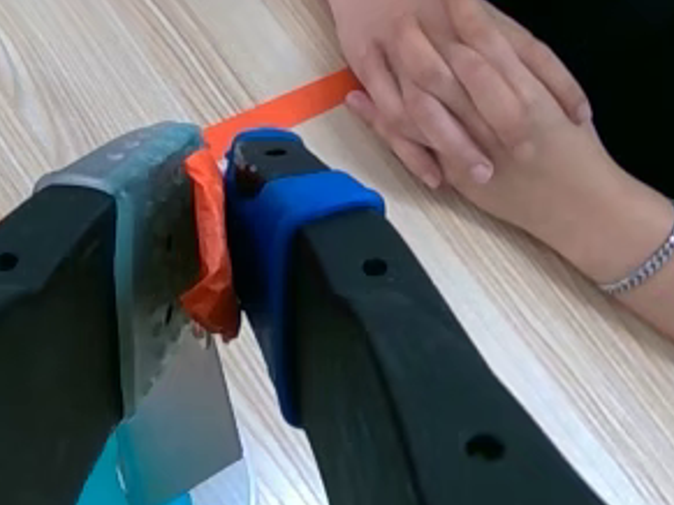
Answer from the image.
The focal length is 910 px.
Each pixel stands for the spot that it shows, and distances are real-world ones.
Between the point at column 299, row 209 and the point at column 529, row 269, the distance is 44.4 cm.
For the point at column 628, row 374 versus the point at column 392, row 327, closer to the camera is the point at column 392, row 327.
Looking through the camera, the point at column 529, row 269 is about 53.1 cm away.
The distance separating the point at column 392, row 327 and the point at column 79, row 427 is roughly 4.1 cm.
